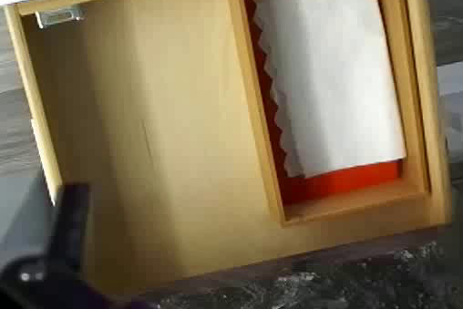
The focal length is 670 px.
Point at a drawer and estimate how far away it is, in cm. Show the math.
Position in the image: (139, 74)
Edges: (37, 143), (434, 72)
Size in pixels = √((434 − 37)² + (143 − 72)²) = 403 px
Actual size ≈ 38.6 cm
Depth = focal length × actual size / size in pixels = 670 × 38.6 / 403 = 64.2 cm
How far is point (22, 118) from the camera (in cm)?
144.5
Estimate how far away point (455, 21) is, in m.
1.415
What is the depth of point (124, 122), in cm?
70.8
